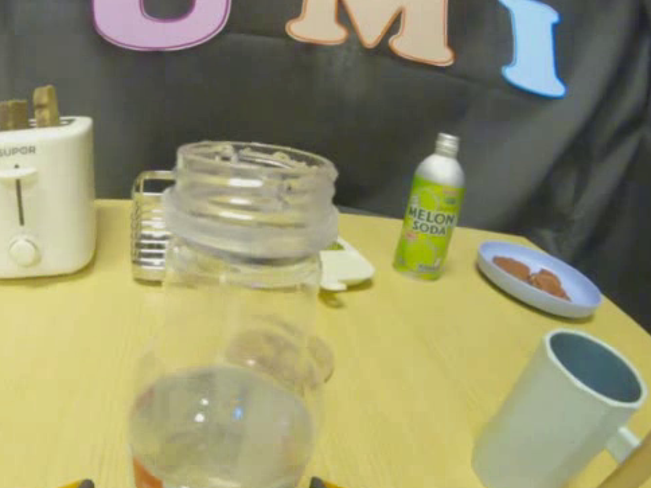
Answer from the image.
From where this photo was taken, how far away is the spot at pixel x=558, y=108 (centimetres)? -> 87.6 centimetres.
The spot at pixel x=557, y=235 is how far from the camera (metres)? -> 0.974 metres.
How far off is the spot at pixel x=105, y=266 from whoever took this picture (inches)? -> 16.0 inches.
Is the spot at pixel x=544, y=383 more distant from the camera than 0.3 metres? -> Nope.
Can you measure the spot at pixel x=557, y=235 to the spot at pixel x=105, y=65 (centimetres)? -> 104.0 centimetres.
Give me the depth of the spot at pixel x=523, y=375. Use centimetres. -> 23.4 centimetres.
